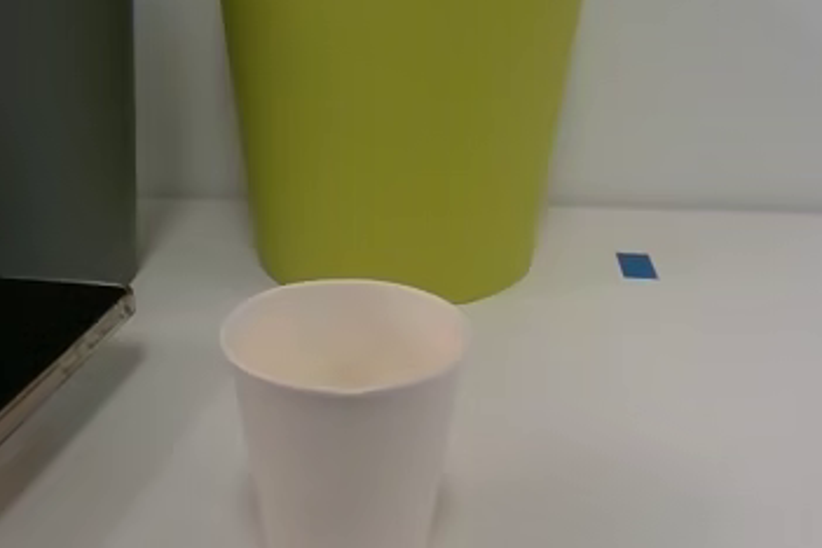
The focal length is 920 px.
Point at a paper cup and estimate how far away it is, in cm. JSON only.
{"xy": [347, 415], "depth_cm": 23.9}
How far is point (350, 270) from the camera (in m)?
0.467
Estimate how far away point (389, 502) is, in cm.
26.4
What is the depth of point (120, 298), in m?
0.390
